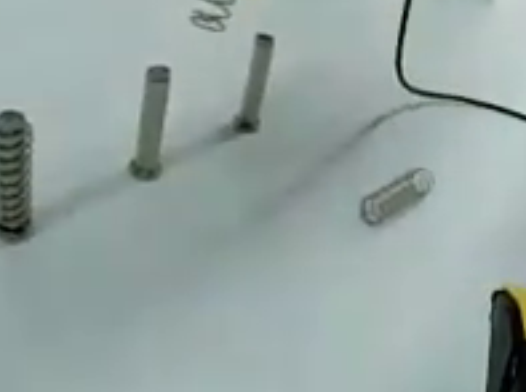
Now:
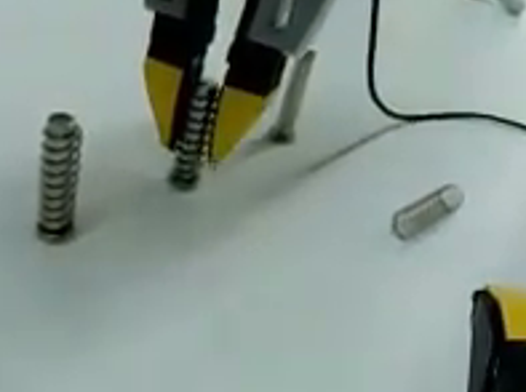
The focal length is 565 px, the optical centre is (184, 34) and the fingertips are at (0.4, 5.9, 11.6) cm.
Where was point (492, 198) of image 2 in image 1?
[465, 180]
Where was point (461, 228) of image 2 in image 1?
[433, 212]
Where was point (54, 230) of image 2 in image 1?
[13, 228]
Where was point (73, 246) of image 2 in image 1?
[33, 243]
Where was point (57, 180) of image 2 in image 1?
[11, 178]
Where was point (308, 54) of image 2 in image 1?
[265, 40]
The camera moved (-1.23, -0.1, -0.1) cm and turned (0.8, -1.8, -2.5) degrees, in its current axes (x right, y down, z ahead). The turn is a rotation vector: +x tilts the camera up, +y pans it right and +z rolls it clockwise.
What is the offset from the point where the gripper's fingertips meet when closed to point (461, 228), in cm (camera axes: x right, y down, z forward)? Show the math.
Match in image 1: (433, 212)
Lens distortion: too large to triangulate
Depth: about 26.9 cm
Right of the camera: about 15.2 cm
Down from the camera: about 10.7 cm
Offset = (right, down, depth) - fingertips = (15.2, 10.7, 26.9) - (0.4, 5.9, 11.6) = (14.8, 4.8, 15.3) cm
Between the fingers? no
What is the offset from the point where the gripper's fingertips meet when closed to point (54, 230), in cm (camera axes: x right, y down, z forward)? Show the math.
Match in image 1: (13, 228)
Lens distortion: too large to triangulate
Depth: about 22.1 cm
Right of the camera: about -5.4 cm
Down from the camera: about 8.2 cm
Offset = (right, down, depth) - fingertips = (-5.4, 8.2, 22.1) - (0.4, 5.9, 11.6) = (-5.8, 2.3, 10.5) cm
Between the fingers? no
